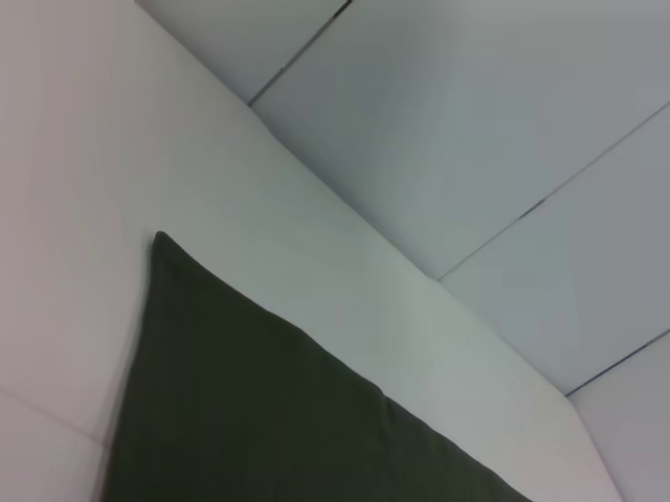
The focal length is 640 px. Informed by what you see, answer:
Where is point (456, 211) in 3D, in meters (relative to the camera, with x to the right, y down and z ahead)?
(0.178, -0.059, 0.883)

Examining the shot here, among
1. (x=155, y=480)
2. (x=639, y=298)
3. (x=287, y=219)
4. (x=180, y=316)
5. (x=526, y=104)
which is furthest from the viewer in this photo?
(x=639, y=298)

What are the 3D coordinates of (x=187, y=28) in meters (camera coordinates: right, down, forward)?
(-0.160, -0.258, 0.734)

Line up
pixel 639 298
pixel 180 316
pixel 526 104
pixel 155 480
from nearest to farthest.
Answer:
pixel 155 480
pixel 180 316
pixel 526 104
pixel 639 298

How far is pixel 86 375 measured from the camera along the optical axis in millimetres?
319

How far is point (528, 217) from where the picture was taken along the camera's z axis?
89.6cm

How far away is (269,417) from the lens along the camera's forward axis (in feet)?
1.341

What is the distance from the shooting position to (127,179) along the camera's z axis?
1.538 feet

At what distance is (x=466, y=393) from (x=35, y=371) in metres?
0.528

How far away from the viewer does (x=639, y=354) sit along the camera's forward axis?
41.39 inches

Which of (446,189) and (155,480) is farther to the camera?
(446,189)

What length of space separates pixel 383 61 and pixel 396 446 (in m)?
0.461

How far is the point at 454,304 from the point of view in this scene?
0.945 m

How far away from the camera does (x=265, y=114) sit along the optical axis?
0.793m

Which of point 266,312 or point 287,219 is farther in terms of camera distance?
point 287,219

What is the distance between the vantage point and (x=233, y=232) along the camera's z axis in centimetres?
54.4

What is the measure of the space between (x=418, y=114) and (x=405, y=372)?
34.3 centimetres

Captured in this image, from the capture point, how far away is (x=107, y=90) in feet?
1.763

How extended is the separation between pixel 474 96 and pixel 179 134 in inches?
15.29

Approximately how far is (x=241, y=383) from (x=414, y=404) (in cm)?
23.8

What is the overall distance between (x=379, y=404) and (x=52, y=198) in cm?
30.4

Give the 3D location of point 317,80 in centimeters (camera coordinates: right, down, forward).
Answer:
(-1.2, -21.1, 77.3)

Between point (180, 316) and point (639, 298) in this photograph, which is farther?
point (639, 298)
